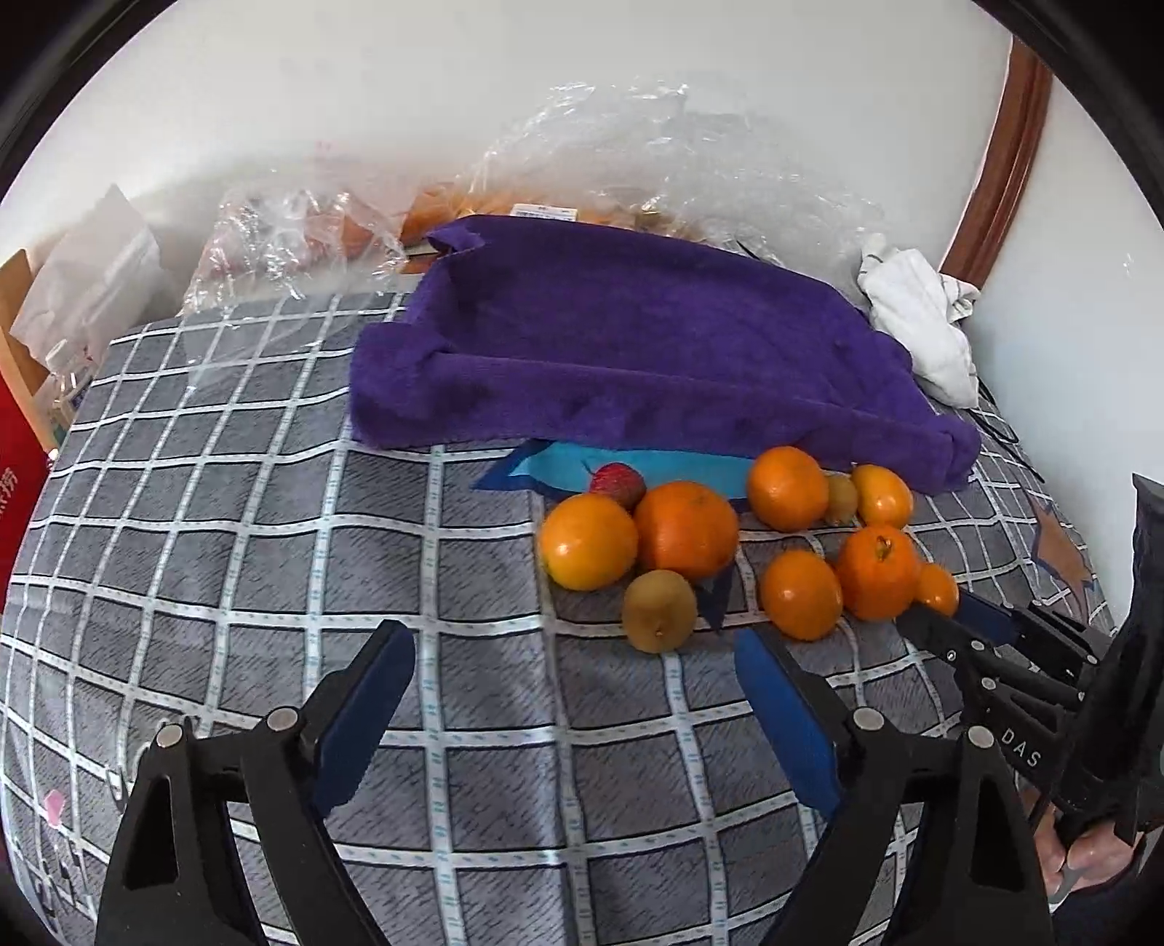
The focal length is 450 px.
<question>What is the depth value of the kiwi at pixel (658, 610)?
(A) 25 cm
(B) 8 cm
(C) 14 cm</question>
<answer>C</answer>
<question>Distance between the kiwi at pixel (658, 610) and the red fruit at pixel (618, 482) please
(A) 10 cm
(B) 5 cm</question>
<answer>B</answer>
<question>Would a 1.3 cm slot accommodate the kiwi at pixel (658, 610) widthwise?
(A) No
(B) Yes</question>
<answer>A</answer>
